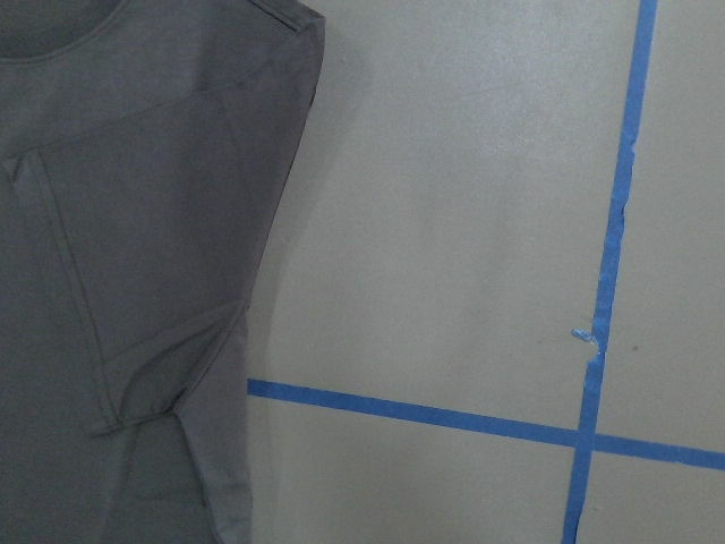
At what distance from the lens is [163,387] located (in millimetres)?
306

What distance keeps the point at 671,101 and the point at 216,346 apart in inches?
11.92

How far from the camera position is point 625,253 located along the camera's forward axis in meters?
0.31

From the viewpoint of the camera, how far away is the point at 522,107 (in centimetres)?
31.1

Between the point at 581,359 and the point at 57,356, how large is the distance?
30.9 cm

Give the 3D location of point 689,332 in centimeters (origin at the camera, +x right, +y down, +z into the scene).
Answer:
(18.8, 3.6, 30.3)

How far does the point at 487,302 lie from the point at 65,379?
25.4 cm

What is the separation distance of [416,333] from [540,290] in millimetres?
77

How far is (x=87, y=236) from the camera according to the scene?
0.32 metres

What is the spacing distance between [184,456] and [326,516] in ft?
0.30

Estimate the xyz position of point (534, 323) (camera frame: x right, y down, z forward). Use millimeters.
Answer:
(99, 31, 306)

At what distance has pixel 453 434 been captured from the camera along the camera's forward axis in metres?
0.30

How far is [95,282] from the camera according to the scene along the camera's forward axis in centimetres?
31.3

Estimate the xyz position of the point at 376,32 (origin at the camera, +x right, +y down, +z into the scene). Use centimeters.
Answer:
(0.8, -14.4, 31.7)

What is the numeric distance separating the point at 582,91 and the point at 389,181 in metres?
0.13

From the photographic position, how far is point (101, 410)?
1.011 ft

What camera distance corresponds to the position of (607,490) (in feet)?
0.99

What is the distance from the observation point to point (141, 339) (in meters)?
0.31
